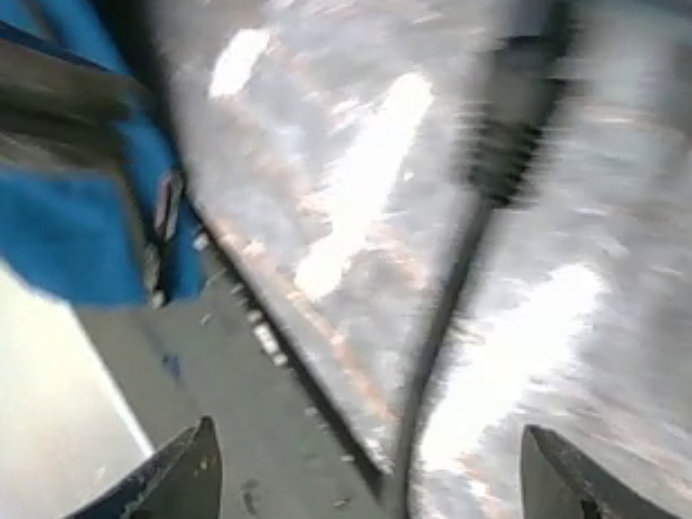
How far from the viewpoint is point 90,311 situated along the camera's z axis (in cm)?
37.2

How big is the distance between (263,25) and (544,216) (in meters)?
0.10

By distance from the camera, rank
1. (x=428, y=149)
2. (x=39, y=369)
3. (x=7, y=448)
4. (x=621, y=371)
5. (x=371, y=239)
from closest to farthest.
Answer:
(x=621, y=371) → (x=428, y=149) → (x=371, y=239) → (x=39, y=369) → (x=7, y=448)

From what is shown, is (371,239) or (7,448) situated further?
(7,448)

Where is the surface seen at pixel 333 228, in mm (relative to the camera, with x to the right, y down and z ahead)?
(-3, -8, 233)

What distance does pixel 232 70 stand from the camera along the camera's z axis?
251 mm

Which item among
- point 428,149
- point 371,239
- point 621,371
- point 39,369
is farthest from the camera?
point 39,369

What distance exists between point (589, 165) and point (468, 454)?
0.273 ft

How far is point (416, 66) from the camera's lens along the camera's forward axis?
0.19 meters

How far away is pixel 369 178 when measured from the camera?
216 mm

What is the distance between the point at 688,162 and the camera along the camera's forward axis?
0.15 m

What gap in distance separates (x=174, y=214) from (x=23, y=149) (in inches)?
7.64

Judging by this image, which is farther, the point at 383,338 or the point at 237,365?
the point at 237,365

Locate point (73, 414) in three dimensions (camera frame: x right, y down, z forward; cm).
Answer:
(-13.4, 7.6, 43.2)

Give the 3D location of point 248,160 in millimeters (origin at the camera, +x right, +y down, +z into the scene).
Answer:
(-28, -28, 257)

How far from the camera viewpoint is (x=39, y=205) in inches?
12.10

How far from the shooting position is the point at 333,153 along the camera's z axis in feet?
0.74

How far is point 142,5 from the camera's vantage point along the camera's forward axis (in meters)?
0.28

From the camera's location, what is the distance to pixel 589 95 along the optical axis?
0.530ft

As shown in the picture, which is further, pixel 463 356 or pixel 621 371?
pixel 463 356

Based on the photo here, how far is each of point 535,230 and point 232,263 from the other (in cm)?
12.5

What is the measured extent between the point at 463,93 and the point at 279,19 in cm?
6.5

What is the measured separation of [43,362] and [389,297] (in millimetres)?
277
